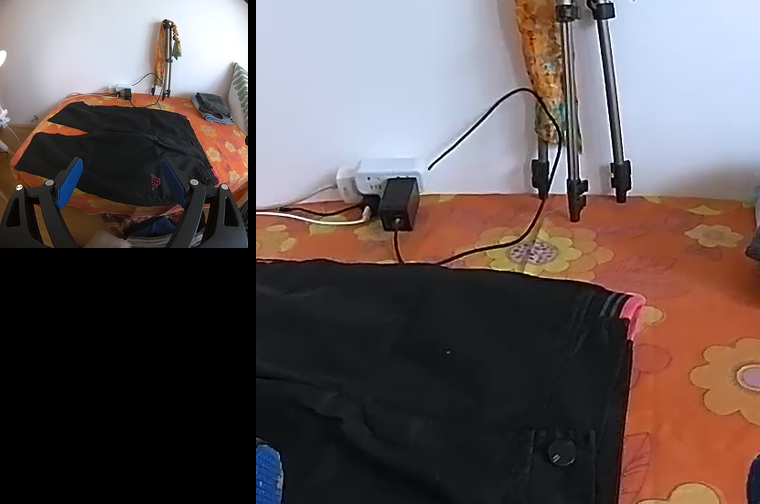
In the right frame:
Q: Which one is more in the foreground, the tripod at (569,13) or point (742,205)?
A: The tripod at (569,13) is the nearer one.
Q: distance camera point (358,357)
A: Roughly 0.443 m.
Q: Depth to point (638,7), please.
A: That's 0.645 m.
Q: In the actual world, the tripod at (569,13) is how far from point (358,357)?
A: approx 0.428 m
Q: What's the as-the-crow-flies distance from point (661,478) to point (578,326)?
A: 0.160 m
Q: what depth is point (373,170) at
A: Estimated at 0.728 m.
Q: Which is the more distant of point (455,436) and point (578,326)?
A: Looks like point (578,326).
